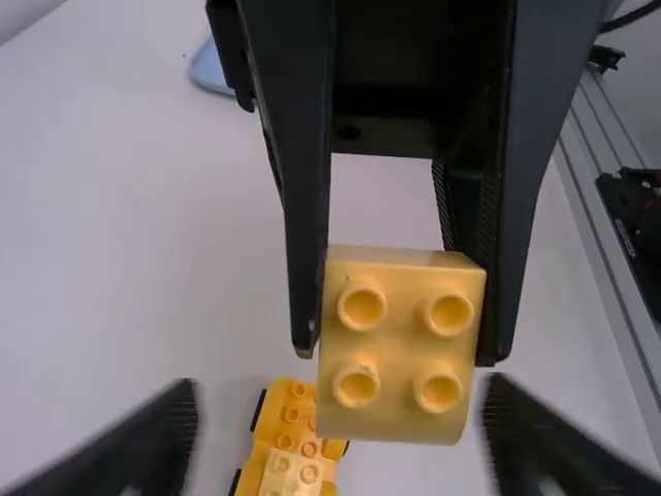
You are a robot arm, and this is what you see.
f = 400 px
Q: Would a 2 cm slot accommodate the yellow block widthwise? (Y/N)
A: N.
